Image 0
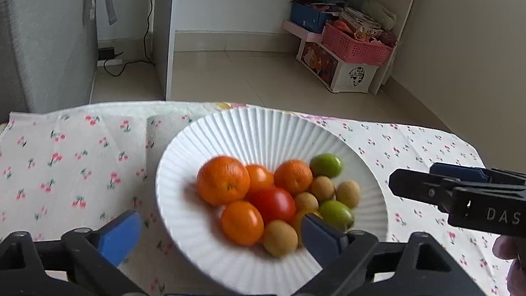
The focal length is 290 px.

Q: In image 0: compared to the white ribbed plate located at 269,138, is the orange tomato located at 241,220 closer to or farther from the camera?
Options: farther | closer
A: closer
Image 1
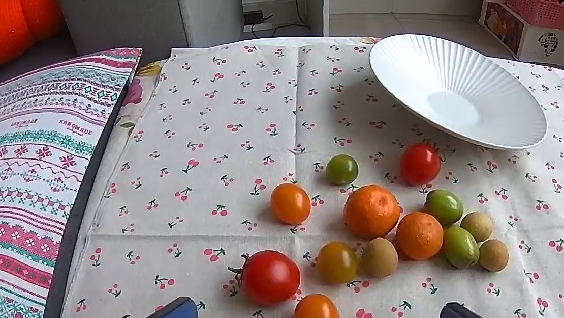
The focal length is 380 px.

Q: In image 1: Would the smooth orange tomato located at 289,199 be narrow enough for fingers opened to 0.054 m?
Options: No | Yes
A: Yes
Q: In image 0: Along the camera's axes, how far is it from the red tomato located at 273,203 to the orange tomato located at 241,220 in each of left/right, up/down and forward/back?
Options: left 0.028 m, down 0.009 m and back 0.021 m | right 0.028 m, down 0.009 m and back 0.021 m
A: left 0.028 m, down 0.009 m and back 0.021 m
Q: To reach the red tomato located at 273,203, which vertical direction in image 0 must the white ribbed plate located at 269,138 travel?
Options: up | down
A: down
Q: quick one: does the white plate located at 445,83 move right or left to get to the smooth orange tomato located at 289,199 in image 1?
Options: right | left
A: left
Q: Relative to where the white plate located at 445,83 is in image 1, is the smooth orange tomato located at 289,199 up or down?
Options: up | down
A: down
